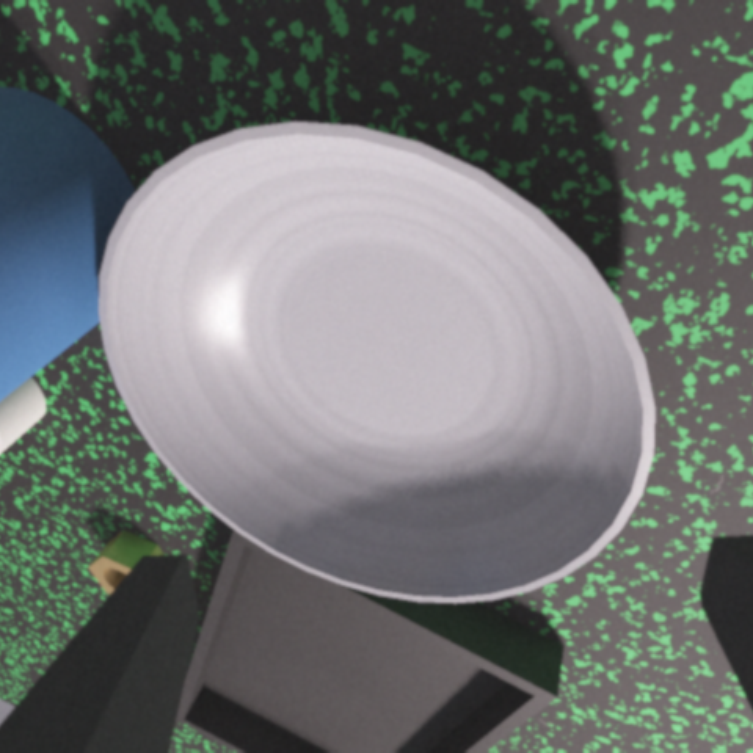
For a straight-on approach to the tray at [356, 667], shift the end effector 2.0 centimetres to the left and 25.2 centimetres down.
Along its own axes, the gripper should go toward point [460, 278] by 1.9 centimetres to the right and 0.4 centimetres up.
In the plane perpendicular to the gripper's axis, the tool must move to align with point [750, 725] by 16.4 centimetres to the right and 21.0 centimetres down.
The up/down move of the end effector in its own frame that lines it up with point [317, 19] is 8.0 centimetres up.
